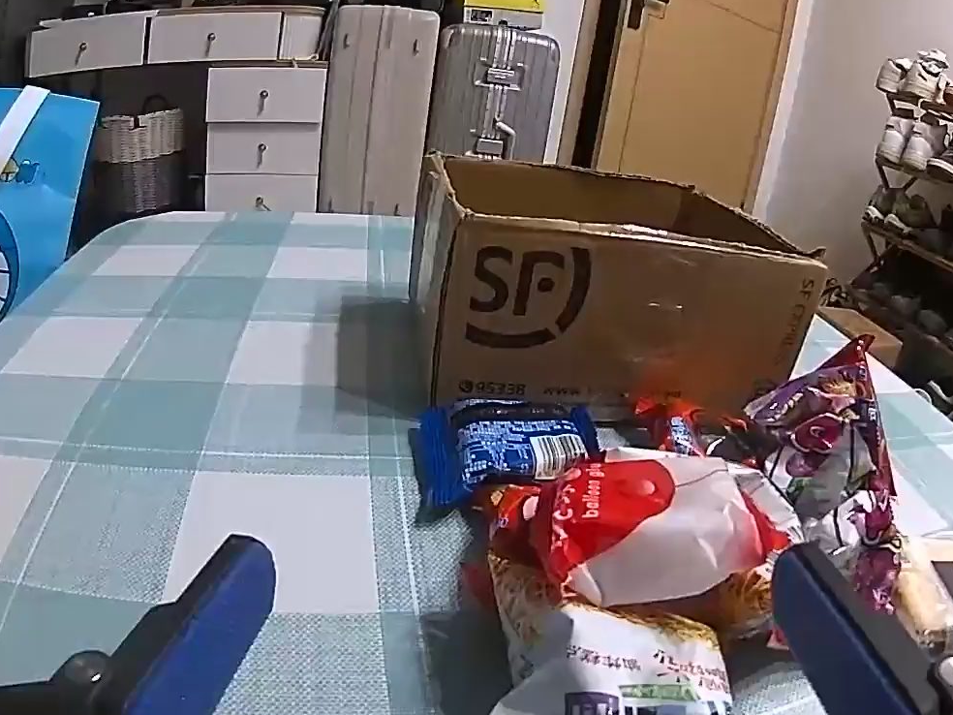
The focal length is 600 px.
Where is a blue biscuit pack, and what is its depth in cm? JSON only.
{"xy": [505, 445], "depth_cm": 29.7}
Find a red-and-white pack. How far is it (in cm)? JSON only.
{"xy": [657, 526], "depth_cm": 17.4}
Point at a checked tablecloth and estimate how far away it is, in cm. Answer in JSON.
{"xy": [104, 392], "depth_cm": 31.9}
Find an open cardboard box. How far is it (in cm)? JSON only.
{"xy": [618, 303], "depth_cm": 33.9}
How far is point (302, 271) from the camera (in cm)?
54.1
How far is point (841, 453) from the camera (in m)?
0.281
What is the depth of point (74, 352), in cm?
35.1
